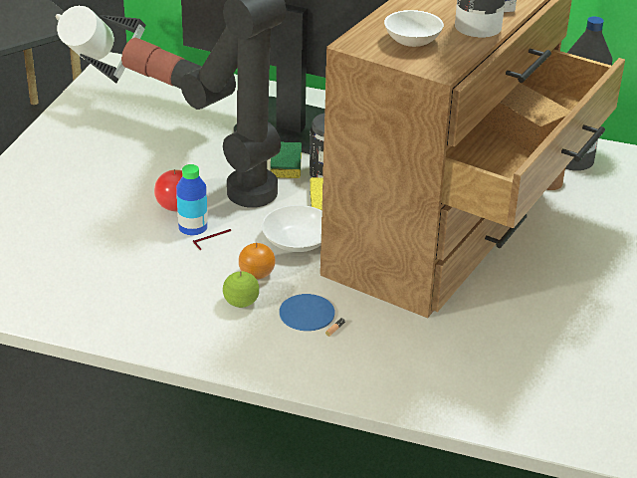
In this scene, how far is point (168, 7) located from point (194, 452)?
1.077 m

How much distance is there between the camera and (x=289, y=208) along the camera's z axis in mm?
2343

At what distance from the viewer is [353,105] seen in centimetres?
199.5

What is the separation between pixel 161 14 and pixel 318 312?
1.109m

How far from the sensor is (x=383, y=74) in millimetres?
1932

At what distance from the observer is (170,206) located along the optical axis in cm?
234.7

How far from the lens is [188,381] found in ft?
6.633

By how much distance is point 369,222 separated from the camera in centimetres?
210.4

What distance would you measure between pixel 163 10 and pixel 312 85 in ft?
1.280

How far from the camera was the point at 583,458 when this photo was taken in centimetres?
188.7

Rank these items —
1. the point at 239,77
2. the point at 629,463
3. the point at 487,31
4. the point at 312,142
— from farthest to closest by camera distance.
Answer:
the point at 312,142
the point at 239,77
the point at 487,31
the point at 629,463

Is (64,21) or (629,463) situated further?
(64,21)

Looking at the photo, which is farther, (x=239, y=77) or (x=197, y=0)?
(x=197, y=0)

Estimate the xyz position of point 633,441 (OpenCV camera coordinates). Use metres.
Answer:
(0.480, 0.309, 1.918)

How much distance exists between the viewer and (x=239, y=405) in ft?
10.594

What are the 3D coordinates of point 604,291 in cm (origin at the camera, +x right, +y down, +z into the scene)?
(50.3, 9.2, 221.4)

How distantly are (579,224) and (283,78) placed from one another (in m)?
0.659
